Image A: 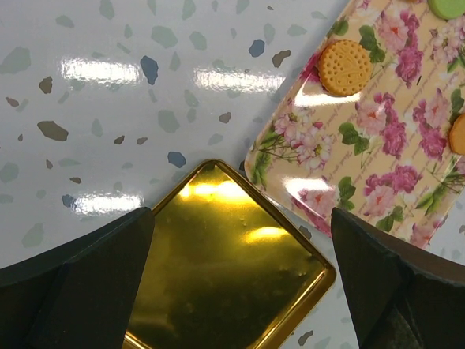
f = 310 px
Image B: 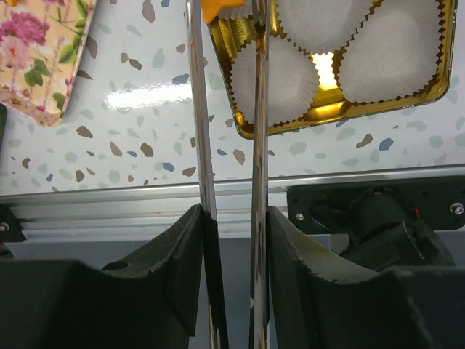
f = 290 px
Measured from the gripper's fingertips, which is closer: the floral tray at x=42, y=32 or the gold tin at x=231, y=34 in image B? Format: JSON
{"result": "gold tin"}
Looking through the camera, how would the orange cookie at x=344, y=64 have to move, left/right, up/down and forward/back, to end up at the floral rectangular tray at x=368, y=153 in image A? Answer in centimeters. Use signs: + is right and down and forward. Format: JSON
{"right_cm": 3.2, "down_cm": 7.5, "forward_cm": 3.0}
